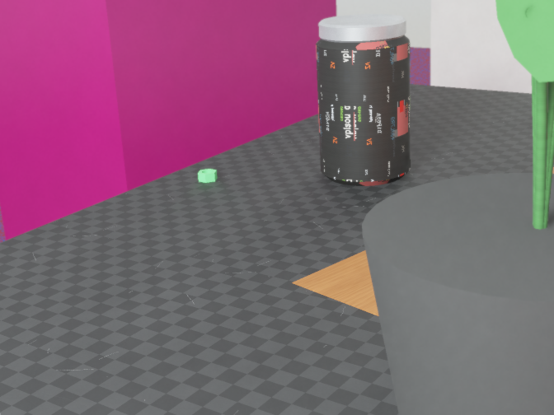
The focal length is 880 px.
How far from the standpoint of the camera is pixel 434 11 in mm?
1306

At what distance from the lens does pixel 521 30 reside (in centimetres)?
28.3

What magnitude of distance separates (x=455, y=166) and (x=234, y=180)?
0.689 feet

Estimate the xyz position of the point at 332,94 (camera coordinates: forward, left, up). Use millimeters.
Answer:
(778, -49, 100)

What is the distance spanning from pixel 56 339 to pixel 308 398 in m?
0.174

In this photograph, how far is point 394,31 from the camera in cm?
76.0

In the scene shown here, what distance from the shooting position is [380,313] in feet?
1.142

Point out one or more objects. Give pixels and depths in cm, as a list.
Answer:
- jar [363, 99]: 76.7 cm
- nut [207, 175]: 83.2 cm

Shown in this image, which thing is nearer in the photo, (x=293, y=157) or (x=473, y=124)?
(x=293, y=157)

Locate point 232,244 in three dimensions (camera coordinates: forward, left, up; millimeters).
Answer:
(680, 34, -29)

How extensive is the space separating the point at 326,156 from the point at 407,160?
0.245 ft

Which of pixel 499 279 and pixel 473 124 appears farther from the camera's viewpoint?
pixel 473 124

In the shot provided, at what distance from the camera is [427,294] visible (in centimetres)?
30.5

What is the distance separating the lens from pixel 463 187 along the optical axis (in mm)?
393

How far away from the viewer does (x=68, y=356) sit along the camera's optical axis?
1.723ft

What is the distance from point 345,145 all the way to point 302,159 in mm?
111

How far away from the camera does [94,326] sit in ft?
1.839
